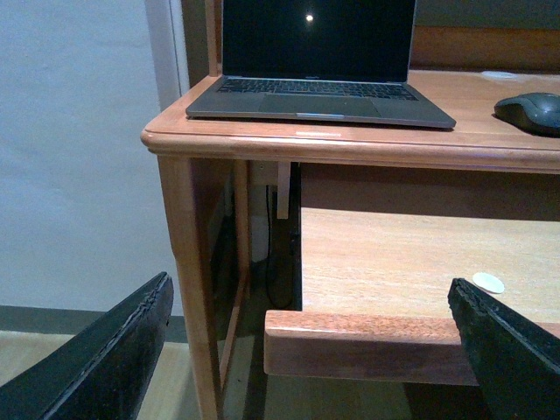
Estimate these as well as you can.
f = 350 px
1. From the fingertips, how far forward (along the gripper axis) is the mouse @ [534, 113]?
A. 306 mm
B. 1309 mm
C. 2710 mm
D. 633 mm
A
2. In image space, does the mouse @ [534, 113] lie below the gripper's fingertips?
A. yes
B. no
B
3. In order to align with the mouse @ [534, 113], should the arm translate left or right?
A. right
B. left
A
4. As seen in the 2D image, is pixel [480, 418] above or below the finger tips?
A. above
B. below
B
